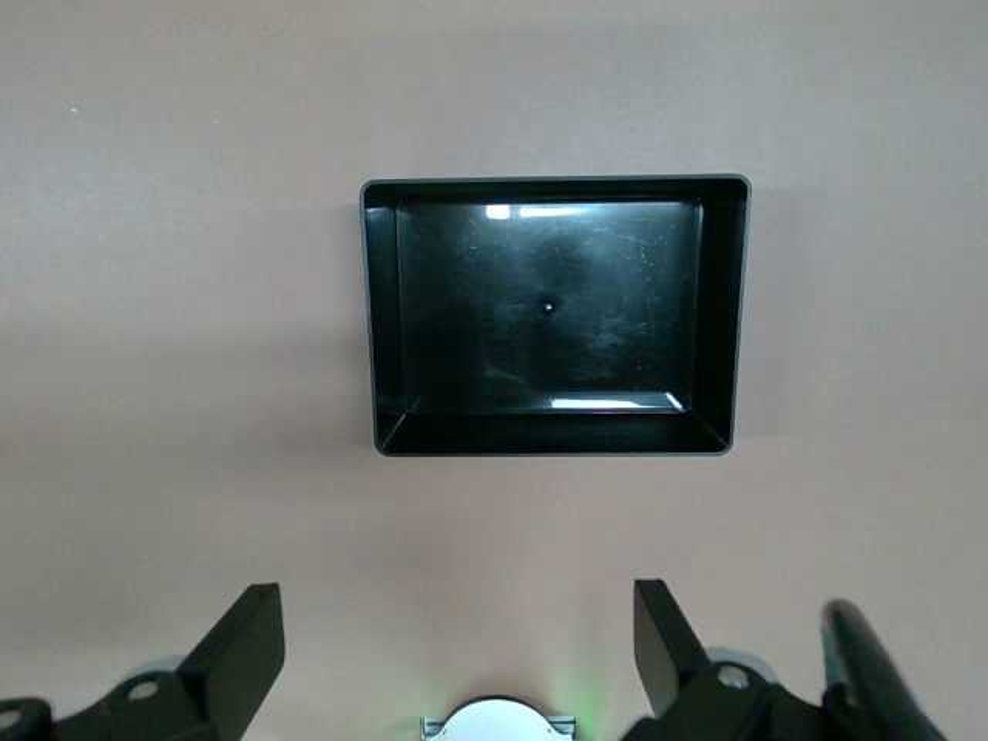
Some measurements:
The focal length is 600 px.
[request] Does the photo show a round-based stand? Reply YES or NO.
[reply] NO
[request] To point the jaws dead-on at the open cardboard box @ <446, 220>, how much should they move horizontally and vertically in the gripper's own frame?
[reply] I can't answer that: there isn't an open cardboard box in the photo.
[request] Find the box and give the pixel.
[reply] <380, 307>
